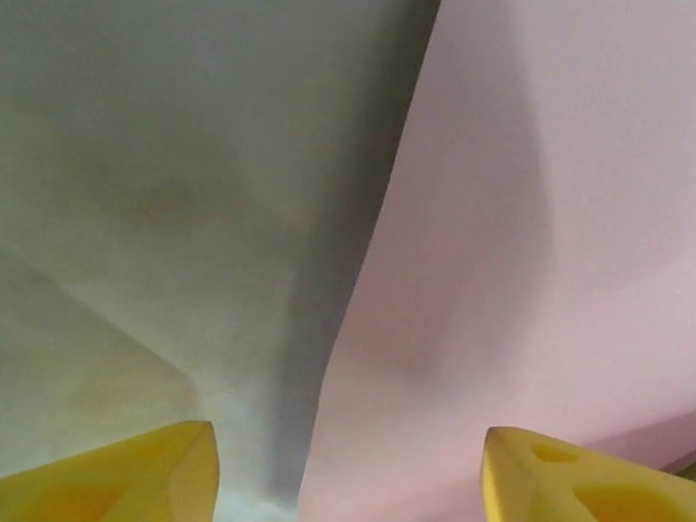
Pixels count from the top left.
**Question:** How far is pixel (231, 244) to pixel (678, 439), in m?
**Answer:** Around 0.203 m, point to point.

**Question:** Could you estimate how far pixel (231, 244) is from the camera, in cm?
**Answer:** 7.6 cm, roughly.

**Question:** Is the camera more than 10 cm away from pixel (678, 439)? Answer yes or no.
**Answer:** Yes

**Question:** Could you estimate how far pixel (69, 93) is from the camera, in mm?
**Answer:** I'd say 56 mm.

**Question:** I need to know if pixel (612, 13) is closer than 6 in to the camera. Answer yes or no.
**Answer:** Yes

